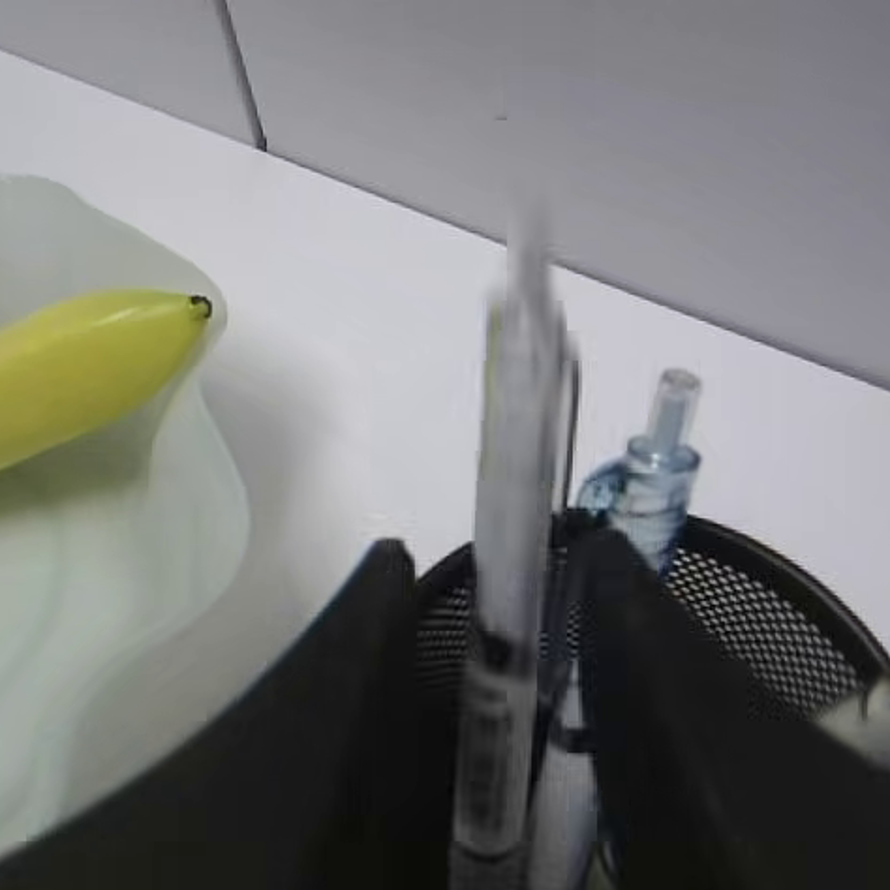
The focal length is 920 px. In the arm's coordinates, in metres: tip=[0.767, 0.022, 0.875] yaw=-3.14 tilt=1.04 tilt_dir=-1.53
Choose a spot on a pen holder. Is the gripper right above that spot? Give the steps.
Pen holder: pixel (751, 601)
Where the gripper would land: (528, 793)
Error right in the image ≈ 0.036 m
Error up in the image ≈ 0.006 m
Image right, in the arm's axes = (cos(yaw), sin(yaw)) = (cos(-3.14), sin(-3.14)) = (-1.000, -0.002)
Image up, in the arm's axes = (-sin(yaw), cos(yaw)) = (0.002, -1.000)
Move = error right × image right + error up × image up = 0.036 × (-1.000, -0.002) + 0.006 × (0.002, -1.000) = (-0.036, -0.006) m
Target = tip + move = (0.767, 0.022) + (-0.036, -0.006) = (0.731, 0.016) m
Length of the move = √((-0.036)² + (-0.006)²) = 0.036 m
Lined up (within 0.02 m)? 0.036 ≥ 0.02, so no
